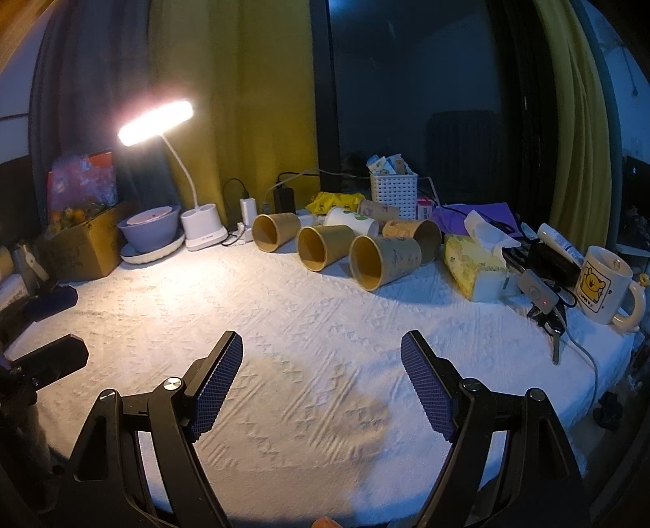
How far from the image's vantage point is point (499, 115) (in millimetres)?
629

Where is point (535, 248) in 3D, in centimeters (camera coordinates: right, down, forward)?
(40.3, -4.0, 34.6)

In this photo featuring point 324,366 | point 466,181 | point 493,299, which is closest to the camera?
point 324,366

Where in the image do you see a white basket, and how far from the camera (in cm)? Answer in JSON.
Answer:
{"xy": [392, 193], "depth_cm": 51.5}

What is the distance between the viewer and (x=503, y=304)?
0.276m

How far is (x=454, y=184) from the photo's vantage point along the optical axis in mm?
735

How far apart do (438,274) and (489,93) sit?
80.5 centimetres

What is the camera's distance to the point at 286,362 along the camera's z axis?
0.786ft

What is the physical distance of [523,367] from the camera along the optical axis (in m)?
0.190

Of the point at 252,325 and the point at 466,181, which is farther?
the point at 466,181

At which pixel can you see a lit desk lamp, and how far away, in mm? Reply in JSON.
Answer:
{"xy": [156, 122], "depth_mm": 329}

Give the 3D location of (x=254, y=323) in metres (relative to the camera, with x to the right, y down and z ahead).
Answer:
(-0.083, 0.066, 0.294)

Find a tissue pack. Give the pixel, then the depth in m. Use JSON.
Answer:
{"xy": [473, 263], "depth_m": 0.293}

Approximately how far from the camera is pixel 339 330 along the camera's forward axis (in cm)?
27.6

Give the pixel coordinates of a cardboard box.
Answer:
[82, 243]

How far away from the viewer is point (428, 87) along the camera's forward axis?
55.6 centimetres

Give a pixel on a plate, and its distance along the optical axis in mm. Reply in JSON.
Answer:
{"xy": [153, 256], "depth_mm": 451}

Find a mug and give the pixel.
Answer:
(605, 286)

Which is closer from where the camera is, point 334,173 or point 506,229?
point 506,229

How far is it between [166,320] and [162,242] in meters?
0.264

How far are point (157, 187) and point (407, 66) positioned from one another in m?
0.761

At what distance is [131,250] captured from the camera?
0.470 m

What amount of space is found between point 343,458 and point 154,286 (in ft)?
1.320
